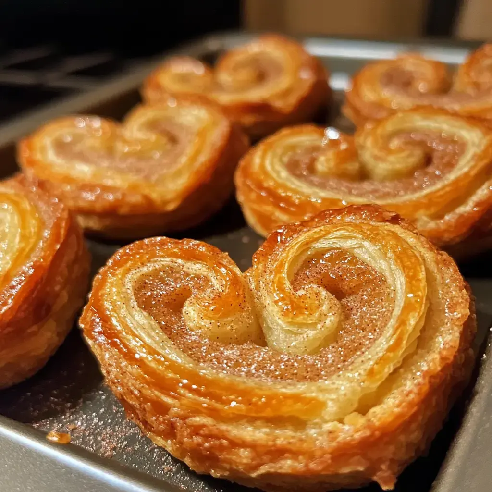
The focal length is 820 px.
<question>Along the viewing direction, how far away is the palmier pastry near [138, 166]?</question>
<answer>Maybe 0.327 m.</answer>
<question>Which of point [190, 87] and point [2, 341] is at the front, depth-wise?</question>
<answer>It's point [2, 341].</answer>
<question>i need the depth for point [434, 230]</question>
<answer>It's 0.274 m away.</answer>
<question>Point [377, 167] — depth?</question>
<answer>0.300 m.</answer>
